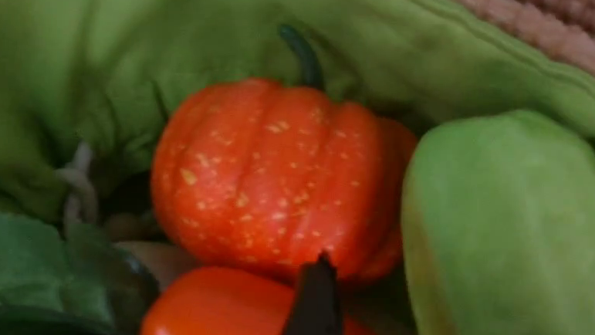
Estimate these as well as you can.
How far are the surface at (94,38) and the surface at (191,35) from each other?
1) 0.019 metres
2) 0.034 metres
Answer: 2) 0.034 metres
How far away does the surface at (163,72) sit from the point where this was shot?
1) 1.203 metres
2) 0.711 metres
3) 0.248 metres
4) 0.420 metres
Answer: 3) 0.248 metres
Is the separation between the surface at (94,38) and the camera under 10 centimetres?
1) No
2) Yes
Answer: 1) No
